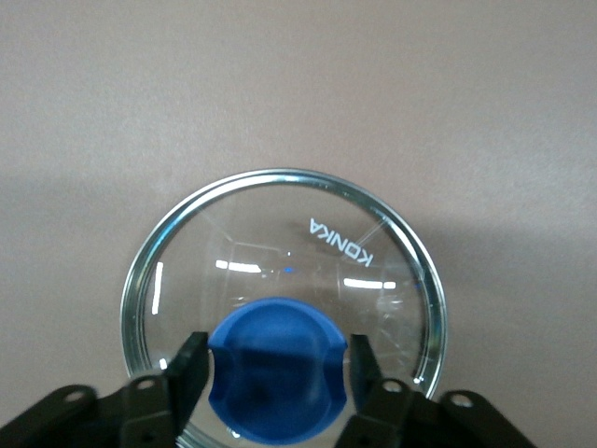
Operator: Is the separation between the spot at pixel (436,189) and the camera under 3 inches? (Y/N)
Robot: N
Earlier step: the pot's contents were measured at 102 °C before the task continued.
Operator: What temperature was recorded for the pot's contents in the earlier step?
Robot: 102 °C
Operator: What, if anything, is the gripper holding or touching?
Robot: A blue knob
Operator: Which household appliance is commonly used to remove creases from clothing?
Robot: An iron
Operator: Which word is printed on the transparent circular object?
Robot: KONKA
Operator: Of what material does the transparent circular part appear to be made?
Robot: Glass
